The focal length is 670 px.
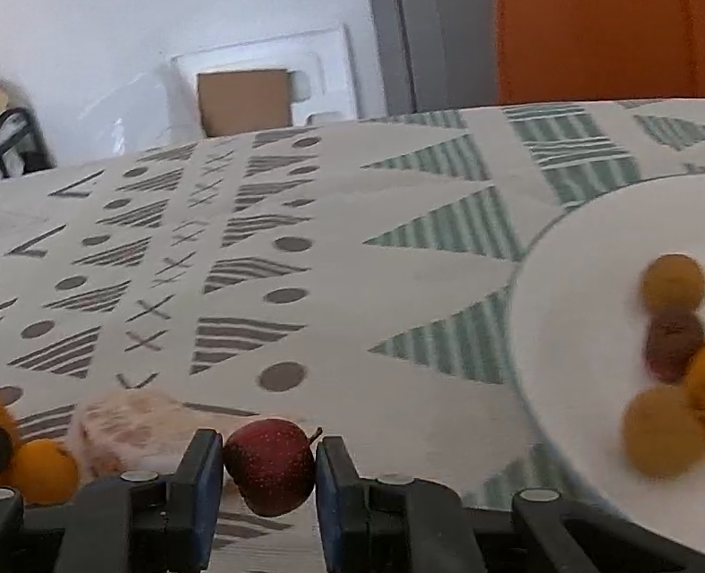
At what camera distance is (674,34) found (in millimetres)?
634

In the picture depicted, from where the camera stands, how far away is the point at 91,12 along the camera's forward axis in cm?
156.5

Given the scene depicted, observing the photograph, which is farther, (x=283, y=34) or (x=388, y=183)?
(x=283, y=34)

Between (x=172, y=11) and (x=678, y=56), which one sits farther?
(x=172, y=11)

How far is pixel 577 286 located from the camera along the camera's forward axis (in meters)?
0.237

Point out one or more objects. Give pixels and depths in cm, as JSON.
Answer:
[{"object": "red fruit", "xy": [269, 466], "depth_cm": 12.5}]

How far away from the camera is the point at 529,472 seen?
0.201 metres

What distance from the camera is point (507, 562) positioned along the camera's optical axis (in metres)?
0.086

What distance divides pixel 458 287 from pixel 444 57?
1.428m

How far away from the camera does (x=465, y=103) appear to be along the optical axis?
1641mm

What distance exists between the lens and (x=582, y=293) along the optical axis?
0.236 metres

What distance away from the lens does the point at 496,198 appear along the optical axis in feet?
1.128

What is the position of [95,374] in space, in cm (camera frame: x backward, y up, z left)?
(-27.0, -3.8, 10.9)

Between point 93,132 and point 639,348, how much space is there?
5.293 ft

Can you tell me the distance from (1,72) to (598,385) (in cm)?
191.8

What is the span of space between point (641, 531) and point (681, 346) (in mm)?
147

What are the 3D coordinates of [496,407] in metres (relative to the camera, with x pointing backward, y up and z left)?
(-0.227, -0.042, -0.050)

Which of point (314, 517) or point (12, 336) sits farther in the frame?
point (12, 336)
